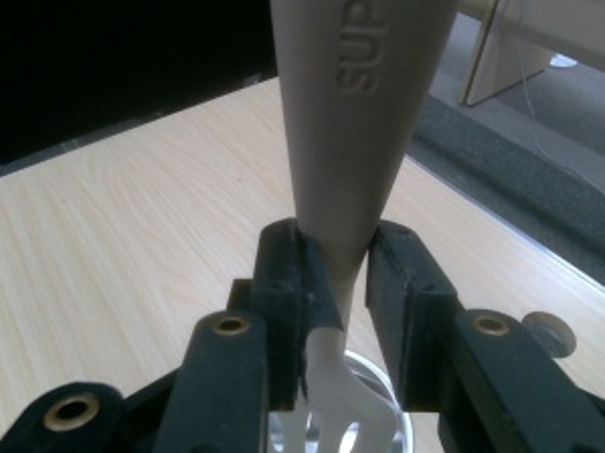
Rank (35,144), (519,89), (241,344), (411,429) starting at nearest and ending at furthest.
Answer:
(241,344) < (411,429) < (35,144) < (519,89)

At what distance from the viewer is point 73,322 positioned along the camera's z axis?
41.9 cm

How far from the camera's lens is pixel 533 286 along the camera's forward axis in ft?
1.521

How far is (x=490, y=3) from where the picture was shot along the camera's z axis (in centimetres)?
161.6

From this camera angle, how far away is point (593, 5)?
1411 mm

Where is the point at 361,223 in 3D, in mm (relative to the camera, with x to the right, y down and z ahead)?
(12, -1, 90)

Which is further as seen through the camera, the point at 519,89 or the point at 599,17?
the point at 519,89

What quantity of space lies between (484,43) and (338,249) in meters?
1.918

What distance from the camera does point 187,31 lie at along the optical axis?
28.14 inches

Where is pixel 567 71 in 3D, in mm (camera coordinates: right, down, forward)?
(1295, -757, 2162)

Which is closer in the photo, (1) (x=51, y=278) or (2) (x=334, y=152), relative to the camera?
(2) (x=334, y=152)

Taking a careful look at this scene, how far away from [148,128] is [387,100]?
0.627 meters

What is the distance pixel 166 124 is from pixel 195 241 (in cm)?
23.7

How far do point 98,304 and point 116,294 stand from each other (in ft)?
0.064

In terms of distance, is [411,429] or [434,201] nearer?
[411,429]

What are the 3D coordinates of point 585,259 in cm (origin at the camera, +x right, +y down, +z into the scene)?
(89.3, 10.5, 139.9)

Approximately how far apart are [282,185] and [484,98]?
1.710 m

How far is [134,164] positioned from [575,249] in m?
1.399

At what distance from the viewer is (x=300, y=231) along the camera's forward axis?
0.098 meters

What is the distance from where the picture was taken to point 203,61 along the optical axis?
75.8 cm

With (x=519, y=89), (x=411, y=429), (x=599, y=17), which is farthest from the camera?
(x=519, y=89)

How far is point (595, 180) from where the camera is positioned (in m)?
1.641

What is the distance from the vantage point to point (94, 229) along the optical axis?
0.501 m
